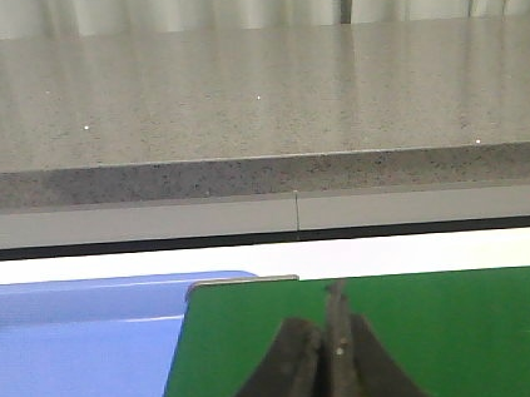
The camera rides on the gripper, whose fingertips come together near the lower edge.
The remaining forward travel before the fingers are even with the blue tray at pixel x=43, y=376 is 29 centimeters.
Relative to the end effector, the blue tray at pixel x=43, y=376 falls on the left.
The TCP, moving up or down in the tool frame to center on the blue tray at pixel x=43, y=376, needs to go 20 centimeters down.
